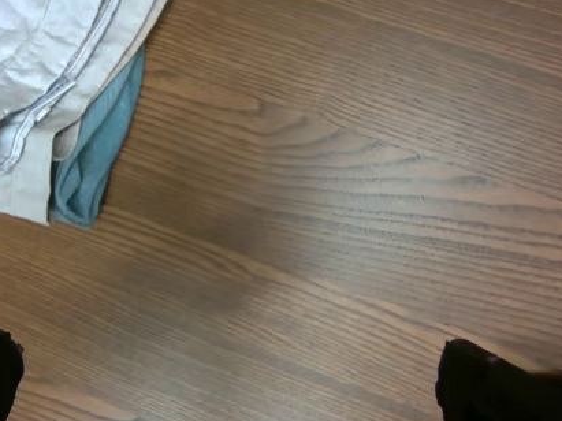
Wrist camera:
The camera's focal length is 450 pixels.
The camera sees the spot at pixel (313, 79) at a depth of 360 mm.
Relative to the camera, the spot at pixel (390, 321) sits at a depth of 370 mm.
Going straight from the spot at pixel (108, 349) to the spot at pixel (506, 71) covers 393 mm.
A string stretched from the spot at pixel (177, 263) to the spot at pixel (439, 12) would measure 290 mm.
The depth of the spot at pixel (160, 43) is 356 mm.
The segment joining the spot at pixel (313, 79) and the spot at pixel (160, 43) has a length of 130 mm.
